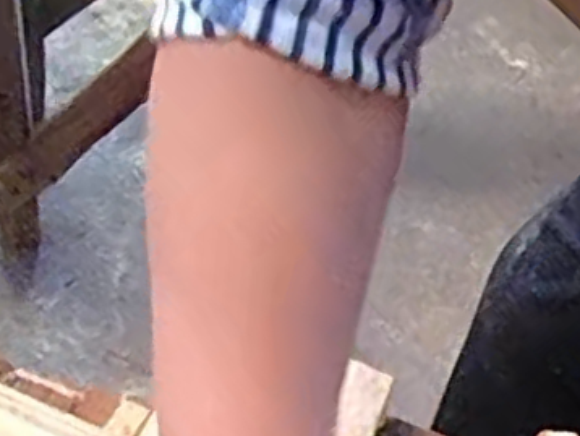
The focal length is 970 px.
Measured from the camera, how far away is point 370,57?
0.292 m

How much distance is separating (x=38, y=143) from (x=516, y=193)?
66.1cm

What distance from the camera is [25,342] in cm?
98.4

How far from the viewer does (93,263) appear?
106.4cm

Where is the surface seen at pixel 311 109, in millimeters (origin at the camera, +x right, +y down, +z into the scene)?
(6, -31, 283)

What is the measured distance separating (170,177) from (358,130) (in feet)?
0.192

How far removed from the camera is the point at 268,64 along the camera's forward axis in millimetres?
275

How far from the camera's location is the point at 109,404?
548 mm

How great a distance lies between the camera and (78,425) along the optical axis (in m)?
0.496

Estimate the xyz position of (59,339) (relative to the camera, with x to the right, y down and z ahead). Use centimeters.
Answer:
(-24.0, 12.7, 98.9)

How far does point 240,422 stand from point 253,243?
0.052 metres

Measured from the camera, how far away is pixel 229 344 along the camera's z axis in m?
0.283

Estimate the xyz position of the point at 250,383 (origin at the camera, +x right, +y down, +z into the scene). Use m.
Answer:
(-0.012, 0.048, 0.282)

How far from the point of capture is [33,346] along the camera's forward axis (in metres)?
0.983

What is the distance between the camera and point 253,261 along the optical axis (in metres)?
0.284
